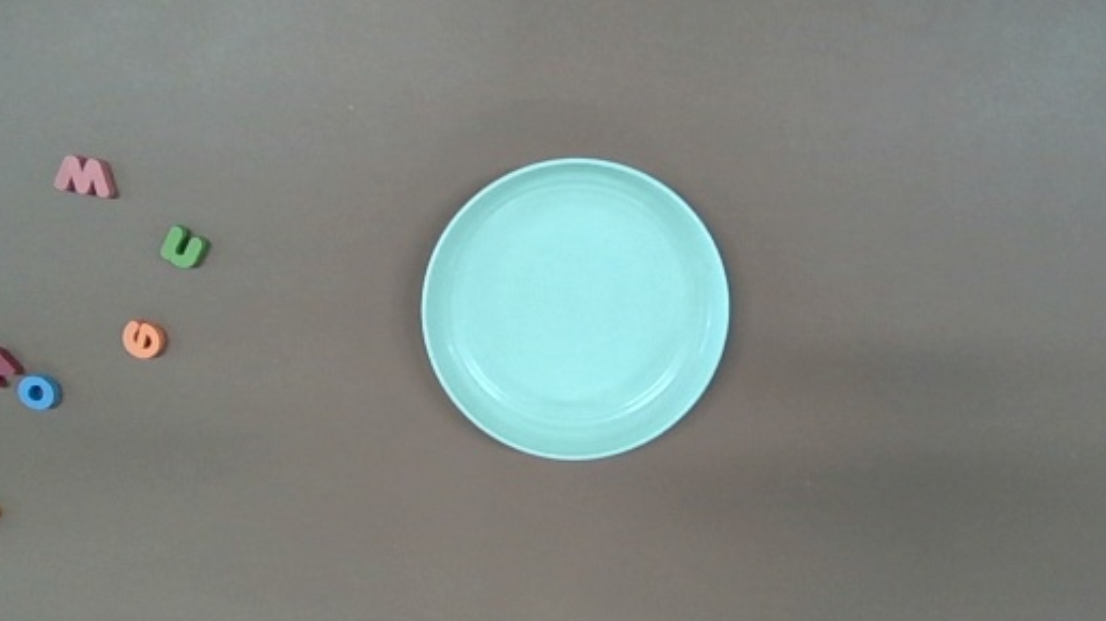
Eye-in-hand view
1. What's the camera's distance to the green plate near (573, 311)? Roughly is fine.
56 cm
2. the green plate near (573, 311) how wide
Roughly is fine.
20 cm
